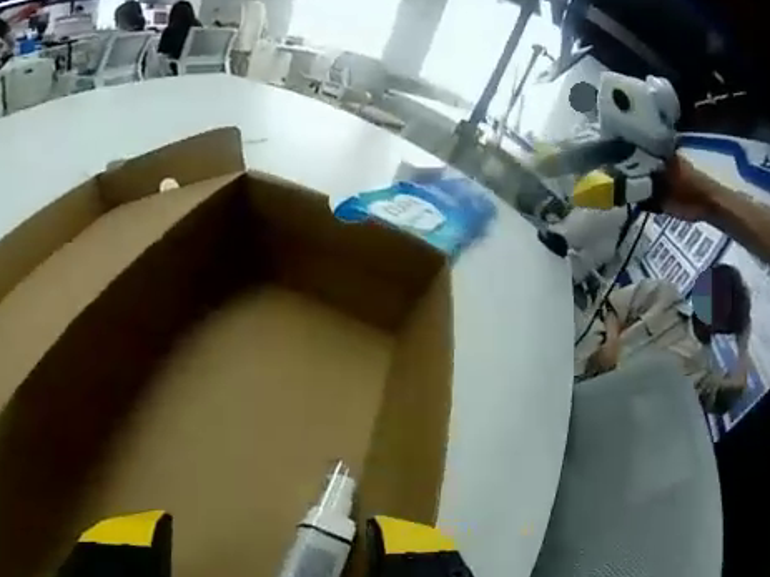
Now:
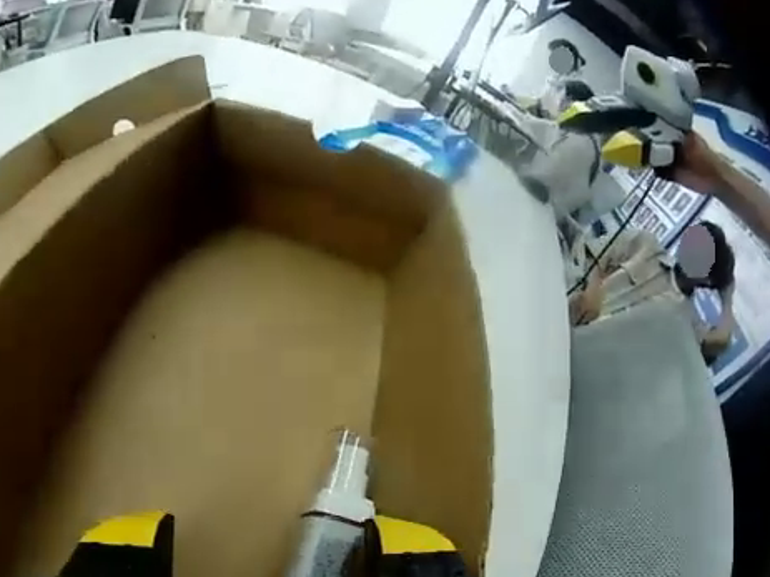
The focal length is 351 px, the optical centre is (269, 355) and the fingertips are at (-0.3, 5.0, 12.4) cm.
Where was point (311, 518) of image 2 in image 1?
[301, 530]
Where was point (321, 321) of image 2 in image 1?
[331, 372]
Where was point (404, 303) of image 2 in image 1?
[403, 359]
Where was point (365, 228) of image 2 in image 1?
[373, 291]
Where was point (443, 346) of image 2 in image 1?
[423, 397]
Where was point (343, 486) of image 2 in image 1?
[331, 506]
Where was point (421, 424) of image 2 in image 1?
[400, 461]
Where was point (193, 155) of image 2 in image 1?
[228, 220]
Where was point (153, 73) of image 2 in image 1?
[194, 141]
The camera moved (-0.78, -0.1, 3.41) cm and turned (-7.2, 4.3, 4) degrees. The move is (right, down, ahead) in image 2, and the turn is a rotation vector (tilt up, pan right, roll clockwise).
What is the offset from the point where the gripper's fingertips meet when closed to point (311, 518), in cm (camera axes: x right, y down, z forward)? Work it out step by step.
Match in image 1: (301, 530)
Lens distortion: too large to triangulate
Depth: about 12.7 cm
Right of the camera: about 1.6 cm
Down from the camera: about 6.4 cm
From the fingertips = (right, down, depth) - fingertips = (1.6, 6.4, 12.7) - (-0.3, 5.0, 12.4) = (1.9, 1.4, 0.3) cm
If I closed now, would that point be between the fingertips? maybe
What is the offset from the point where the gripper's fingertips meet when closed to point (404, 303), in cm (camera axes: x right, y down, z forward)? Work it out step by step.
Match in image 1: (403, 359)
Lens distortion: small
With the camera's turn undone = (403, 359) rotated by (7.2, -4.3, -4) degrees = (373, 307)
Parallax in x = 373 - 404 = -31 px
Pixels from centre = 373 - 269 = 104 px
Depth = (focal length * move right - pixels from centre * move ahead) / parallax = (351 * (-0.78) - 104 * 3.41) / (-31) = (-273.78 - 354.64) / (-31) = -628.42 / (-31) = 20.3 cm
Right of the camera: about 8.3 cm
Down from the camera: about -3.2 cm
From the fingertips = (right, down, depth) - fingertips = (8.3, -3.2, 20.3) - (-0.3, 5.0, 12.4) = (8.6, -8.2, 7.9) cm
If I closed now, would that point be between the fingertips? no
